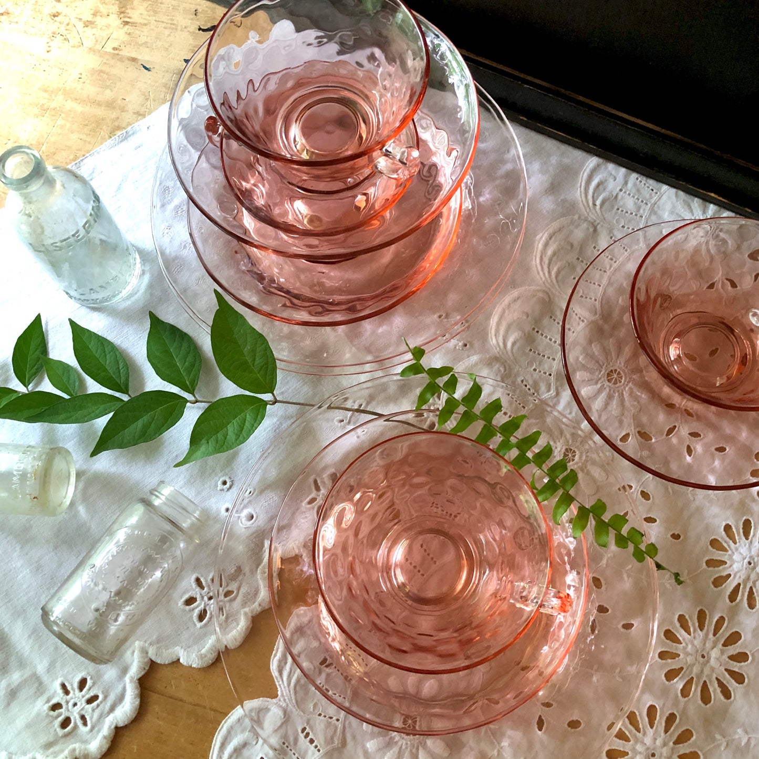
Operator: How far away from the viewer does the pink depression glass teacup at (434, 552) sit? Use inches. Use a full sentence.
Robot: The depth of the pink depression glass teacup at (434, 552) is 19.4 inches.
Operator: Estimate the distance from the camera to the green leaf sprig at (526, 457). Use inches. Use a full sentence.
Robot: In this image, the depth of the green leaf sprig at (526, 457) is roughly 18.5 inches.
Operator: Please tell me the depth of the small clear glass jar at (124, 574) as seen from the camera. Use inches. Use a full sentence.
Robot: The camera depth at the small clear glass jar at (124, 574) is 19.7 inches.
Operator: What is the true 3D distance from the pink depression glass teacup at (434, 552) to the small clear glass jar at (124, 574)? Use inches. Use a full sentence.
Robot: A string stretched from the pink depression glass teacup at (434, 552) to the small clear glass jar at (124, 574) would measure 5.6 inches.
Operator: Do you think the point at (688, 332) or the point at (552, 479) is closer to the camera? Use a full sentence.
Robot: Of the two, the point at (688, 332) and the point at (552, 479), the one nearest the camera is the point at (552, 479).
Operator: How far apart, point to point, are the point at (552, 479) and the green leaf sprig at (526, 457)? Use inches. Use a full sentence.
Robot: A string stretched from the point at (552, 479) to the green leaf sprig at (526, 457) would measure 0.6 inches.
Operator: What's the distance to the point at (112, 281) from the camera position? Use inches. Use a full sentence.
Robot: The point at (112, 281) is at a depth of 20.9 inches.
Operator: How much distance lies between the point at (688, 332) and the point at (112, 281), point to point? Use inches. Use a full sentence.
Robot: A string stretched from the point at (688, 332) to the point at (112, 281) would measure 11.0 inches.
